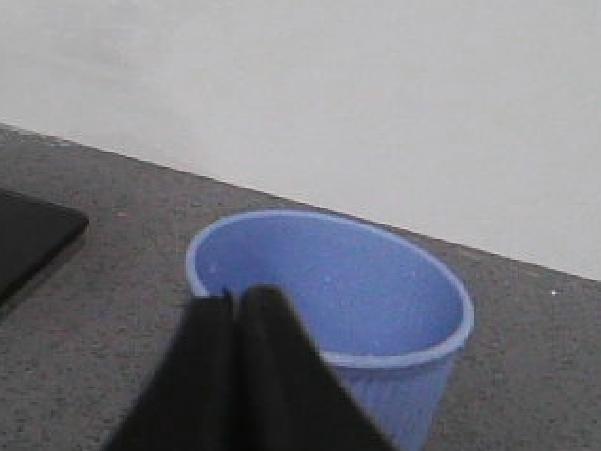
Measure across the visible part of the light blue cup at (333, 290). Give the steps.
True size ≈ 8.1 cm
Edges: (232, 215), (451, 378)
Size in pixels = sqrt((451 - 232)^2 + (378 - 215)^2) = 273 px
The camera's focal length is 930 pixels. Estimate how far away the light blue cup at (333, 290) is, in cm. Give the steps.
Distance from the camera = focal length * true size / size in pixels = 930 * 8.1 / 273 = 27.6 cm
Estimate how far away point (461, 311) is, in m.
0.252
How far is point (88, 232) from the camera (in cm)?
48.8
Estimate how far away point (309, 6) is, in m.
0.526
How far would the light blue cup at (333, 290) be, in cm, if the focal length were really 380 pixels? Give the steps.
Distance from the camera = focal length * true size / size in pixels = 380 * 8.1 / 273 = 11.3 cm
